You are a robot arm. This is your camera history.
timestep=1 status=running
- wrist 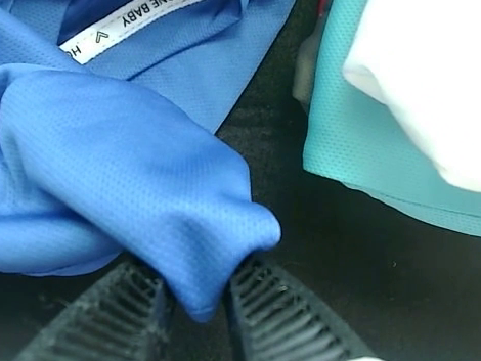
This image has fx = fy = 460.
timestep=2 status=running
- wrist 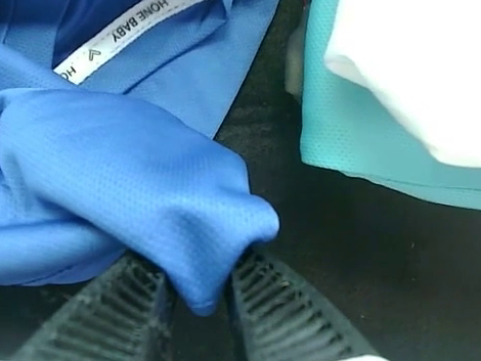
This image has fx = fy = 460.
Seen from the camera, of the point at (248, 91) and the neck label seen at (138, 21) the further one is the point at (248, 91).
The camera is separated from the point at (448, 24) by 12 centimeters.
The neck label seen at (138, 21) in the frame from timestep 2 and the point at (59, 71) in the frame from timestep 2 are 3 centimeters apart.
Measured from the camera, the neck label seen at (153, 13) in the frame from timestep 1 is 17 centimeters away.
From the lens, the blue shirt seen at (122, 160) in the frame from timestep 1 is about 11 centimeters away.
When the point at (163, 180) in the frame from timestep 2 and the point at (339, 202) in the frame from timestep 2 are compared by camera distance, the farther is the point at (339, 202) in the frame from timestep 2.
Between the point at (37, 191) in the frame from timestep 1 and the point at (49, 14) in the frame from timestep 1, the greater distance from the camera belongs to the point at (49, 14) in the frame from timestep 1.
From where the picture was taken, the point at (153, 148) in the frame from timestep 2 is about 12 centimeters away.
